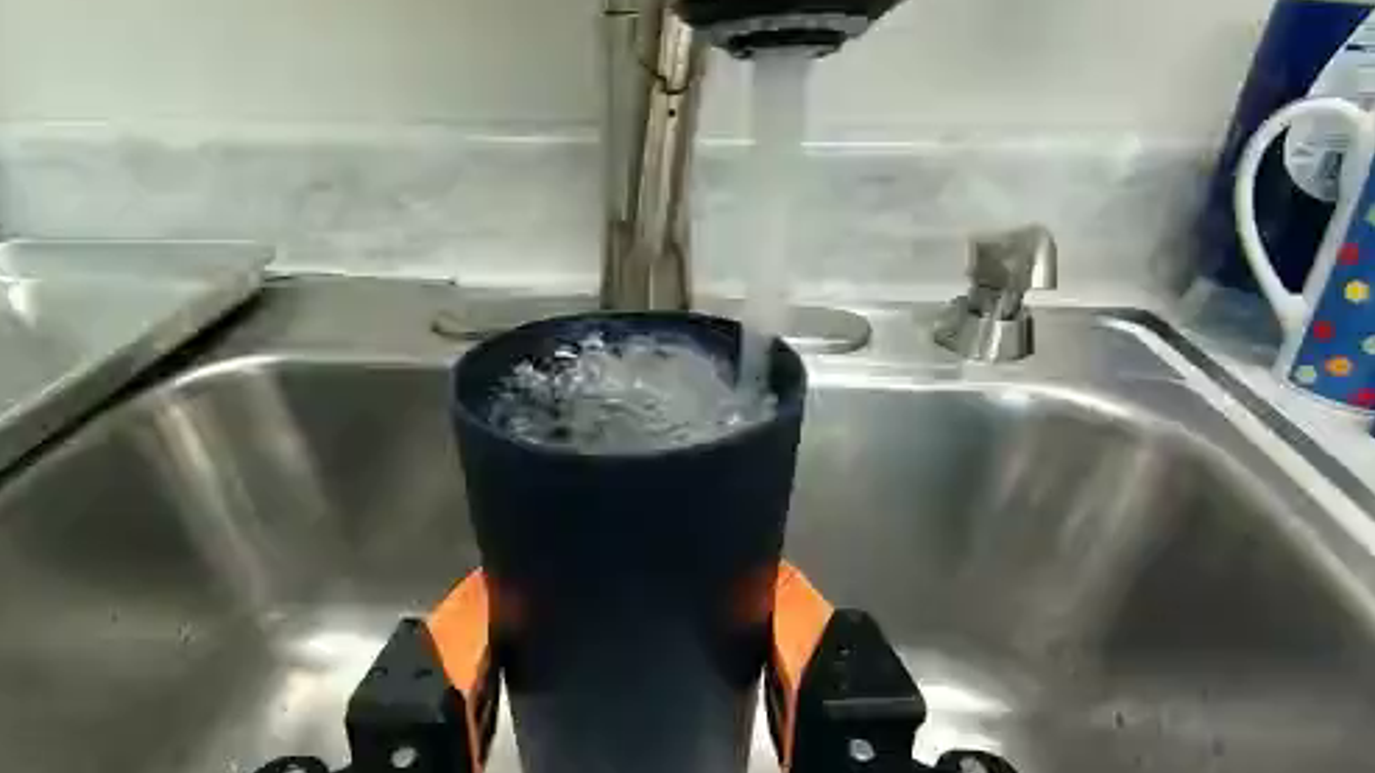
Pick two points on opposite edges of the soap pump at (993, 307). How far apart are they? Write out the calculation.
Physical size ≈ 6.8 cm
Edges: (974, 362), (1020, 230)
Size in pixels = √((1020 − 974)² + (362 − 230)²) = 140 px
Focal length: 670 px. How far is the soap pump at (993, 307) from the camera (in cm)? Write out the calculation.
Depth = focal length × physical size / size in pixels = 670 × 6.8 / 140 = 32.5 cm
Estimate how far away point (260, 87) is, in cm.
43.2
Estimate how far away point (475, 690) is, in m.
0.145
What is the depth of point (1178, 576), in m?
0.298
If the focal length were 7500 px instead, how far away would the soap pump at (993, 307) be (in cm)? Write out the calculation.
Depth = focal length × physical size / size in pixels = 7500 × 6.8 / 140 = 364.3 cm
